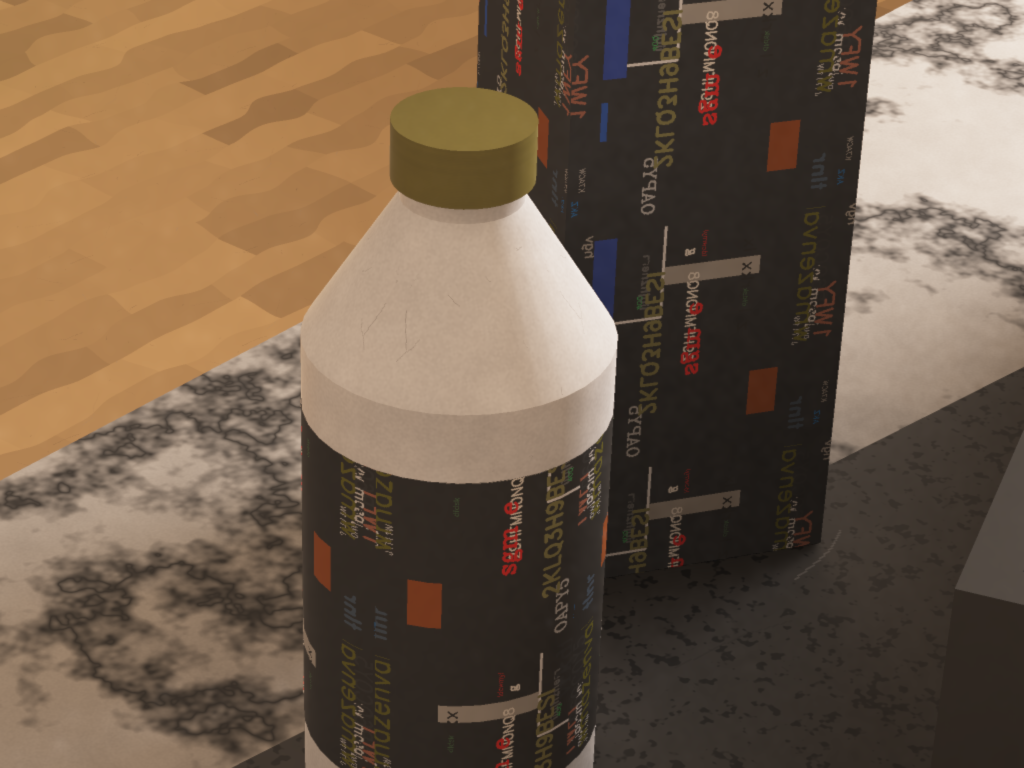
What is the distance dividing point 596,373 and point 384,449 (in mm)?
47

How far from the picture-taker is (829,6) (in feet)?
2.121

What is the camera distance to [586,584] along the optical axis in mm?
602

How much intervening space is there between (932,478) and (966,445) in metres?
0.021

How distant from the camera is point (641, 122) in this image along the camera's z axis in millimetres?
646

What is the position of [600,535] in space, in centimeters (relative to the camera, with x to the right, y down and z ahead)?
(1.9, 3.3, 60.2)

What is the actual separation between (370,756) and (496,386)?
99 millimetres

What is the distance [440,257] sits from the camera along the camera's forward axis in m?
0.562

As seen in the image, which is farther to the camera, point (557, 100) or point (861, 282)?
point (861, 282)

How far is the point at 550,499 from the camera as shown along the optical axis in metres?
0.579

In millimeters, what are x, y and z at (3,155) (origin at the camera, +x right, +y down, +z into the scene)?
(-491, -221, 2693)

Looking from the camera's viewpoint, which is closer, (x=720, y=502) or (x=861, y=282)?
(x=720, y=502)

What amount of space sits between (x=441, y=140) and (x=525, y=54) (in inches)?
4.59

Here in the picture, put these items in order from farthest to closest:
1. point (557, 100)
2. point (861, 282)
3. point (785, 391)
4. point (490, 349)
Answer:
point (861, 282) > point (785, 391) > point (557, 100) > point (490, 349)

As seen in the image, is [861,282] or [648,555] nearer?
[648,555]

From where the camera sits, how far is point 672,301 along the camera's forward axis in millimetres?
674

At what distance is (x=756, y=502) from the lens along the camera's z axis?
71.4cm

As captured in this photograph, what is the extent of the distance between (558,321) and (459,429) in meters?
0.031

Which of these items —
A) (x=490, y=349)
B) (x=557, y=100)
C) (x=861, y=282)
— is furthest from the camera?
(x=861, y=282)

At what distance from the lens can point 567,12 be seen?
0.631 m

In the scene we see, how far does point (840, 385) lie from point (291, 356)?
15.8cm

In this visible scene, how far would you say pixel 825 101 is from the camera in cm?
65.9

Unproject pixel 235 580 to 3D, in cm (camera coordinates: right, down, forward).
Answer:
(-7.0, 5.0, 70.7)
